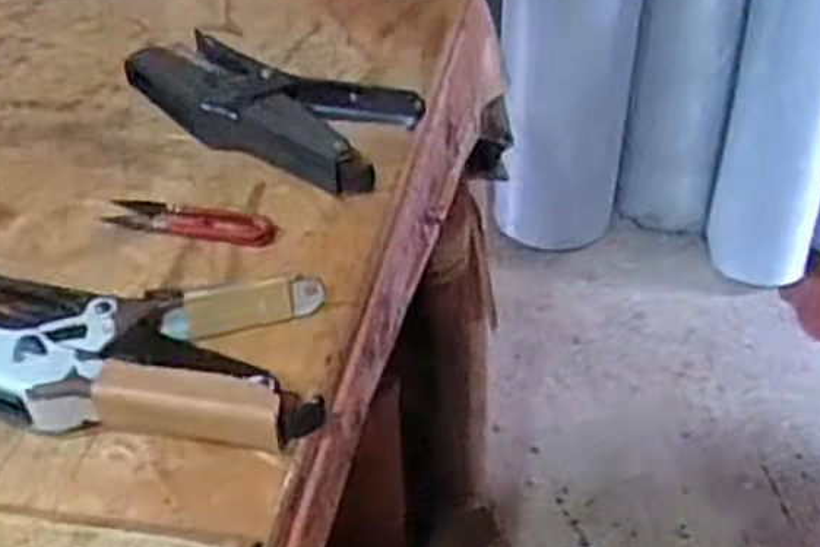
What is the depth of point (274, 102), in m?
0.54
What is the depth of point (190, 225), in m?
0.49
